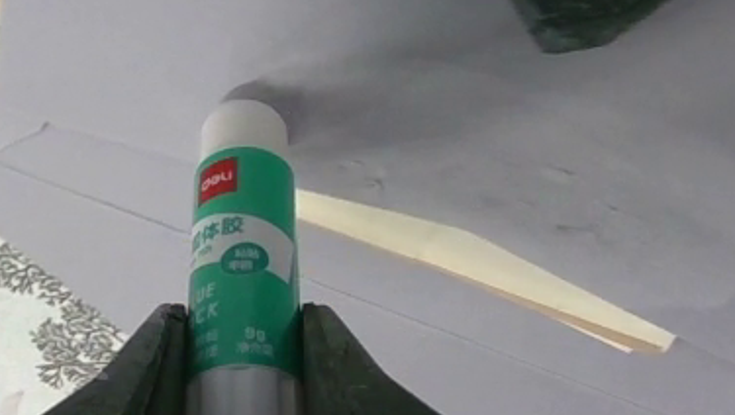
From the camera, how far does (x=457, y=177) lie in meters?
0.181

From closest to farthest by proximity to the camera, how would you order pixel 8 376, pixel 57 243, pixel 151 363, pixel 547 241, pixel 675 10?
pixel 151 363 < pixel 675 10 < pixel 547 241 < pixel 57 243 < pixel 8 376

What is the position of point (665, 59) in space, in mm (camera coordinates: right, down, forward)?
(54, -27, 164)

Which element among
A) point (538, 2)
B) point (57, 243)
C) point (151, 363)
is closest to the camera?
point (151, 363)

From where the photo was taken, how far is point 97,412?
90mm

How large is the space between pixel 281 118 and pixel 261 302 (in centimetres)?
5.0

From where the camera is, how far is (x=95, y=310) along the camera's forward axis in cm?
21.2

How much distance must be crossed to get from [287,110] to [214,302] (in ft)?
0.190

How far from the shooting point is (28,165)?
196 millimetres

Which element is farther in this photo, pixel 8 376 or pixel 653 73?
pixel 8 376

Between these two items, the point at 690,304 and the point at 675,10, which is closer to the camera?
the point at 675,10

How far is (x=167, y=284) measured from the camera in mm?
205

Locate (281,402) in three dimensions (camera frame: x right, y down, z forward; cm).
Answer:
(-1.3, 2.9, 12.5)

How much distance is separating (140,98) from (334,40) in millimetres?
46

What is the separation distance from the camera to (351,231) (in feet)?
0.625

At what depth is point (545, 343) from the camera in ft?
0.643

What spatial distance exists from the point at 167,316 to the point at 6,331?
113 millimetres

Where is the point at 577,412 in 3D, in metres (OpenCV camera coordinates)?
(0.047, 0.047, 0.204)

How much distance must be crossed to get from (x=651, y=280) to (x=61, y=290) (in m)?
0.140

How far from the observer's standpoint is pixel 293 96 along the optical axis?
178 millimetres

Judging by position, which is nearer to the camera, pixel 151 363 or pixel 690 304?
pixel 151 363

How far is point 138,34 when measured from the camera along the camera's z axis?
0.580 ft

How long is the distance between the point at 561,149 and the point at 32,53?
0.115m
